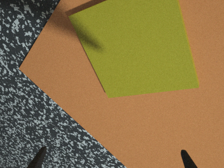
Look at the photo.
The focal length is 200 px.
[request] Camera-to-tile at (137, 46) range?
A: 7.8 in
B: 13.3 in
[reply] A
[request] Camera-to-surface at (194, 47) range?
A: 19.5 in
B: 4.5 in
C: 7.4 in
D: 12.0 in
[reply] C
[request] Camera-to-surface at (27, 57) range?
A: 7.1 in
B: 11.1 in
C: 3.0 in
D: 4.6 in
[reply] B
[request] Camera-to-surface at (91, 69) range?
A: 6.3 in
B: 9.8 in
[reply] B
